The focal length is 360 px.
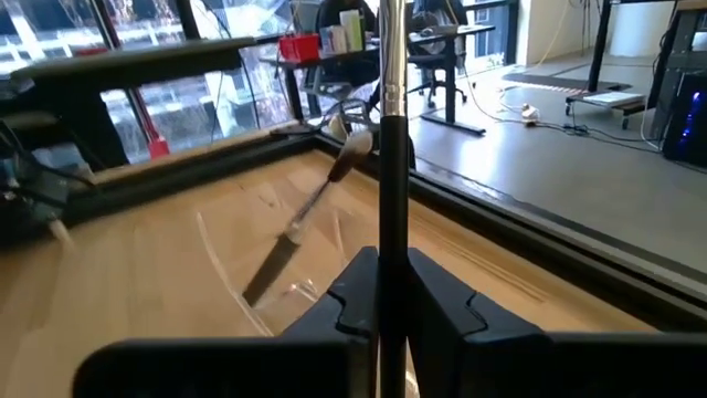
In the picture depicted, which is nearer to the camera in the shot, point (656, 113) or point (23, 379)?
point (23, 379)

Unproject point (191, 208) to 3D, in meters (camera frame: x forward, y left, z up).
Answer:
(0.395, 0.185, -0.009)

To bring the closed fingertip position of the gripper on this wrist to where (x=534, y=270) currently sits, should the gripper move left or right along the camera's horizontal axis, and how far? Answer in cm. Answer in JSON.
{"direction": "right", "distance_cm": 10.9}

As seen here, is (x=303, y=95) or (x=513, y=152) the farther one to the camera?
(x=303, y=95)

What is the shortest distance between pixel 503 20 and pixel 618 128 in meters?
2.400

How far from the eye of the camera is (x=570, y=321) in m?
0.206

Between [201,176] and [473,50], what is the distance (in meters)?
4.646

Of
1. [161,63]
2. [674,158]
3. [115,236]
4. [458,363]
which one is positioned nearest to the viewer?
[458,363]

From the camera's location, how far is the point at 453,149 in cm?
270.9

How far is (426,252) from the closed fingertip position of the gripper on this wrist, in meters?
0.175

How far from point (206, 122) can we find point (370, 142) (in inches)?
134.58

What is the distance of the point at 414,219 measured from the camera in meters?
0.321

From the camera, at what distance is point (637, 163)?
2163 mm

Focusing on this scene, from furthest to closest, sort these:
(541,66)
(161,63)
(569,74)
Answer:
1. (541,66)
2. (569,74)
3. (161,63)

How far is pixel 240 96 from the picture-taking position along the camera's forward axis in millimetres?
3263

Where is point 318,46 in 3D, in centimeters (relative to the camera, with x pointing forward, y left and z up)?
(212.6, 24.5, 90.5)

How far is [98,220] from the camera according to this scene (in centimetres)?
39.5

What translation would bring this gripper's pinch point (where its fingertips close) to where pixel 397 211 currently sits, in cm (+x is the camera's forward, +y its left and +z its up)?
(-1.4, 0.1, 1.5)

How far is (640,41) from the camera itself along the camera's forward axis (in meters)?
3.803

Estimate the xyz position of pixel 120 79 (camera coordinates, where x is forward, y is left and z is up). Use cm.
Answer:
(73.4, 49.2, 24.9)

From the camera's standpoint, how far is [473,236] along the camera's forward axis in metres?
0.290

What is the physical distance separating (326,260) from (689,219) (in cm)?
202.4

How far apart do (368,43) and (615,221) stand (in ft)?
5.620

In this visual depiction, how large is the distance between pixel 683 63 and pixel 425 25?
1.651 meters

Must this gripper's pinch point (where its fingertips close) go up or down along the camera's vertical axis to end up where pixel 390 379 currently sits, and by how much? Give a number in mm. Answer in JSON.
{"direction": "down", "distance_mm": 28}

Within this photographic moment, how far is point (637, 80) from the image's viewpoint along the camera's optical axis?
10.566 feet

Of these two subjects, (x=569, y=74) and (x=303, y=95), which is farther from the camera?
(x=569, y=74)
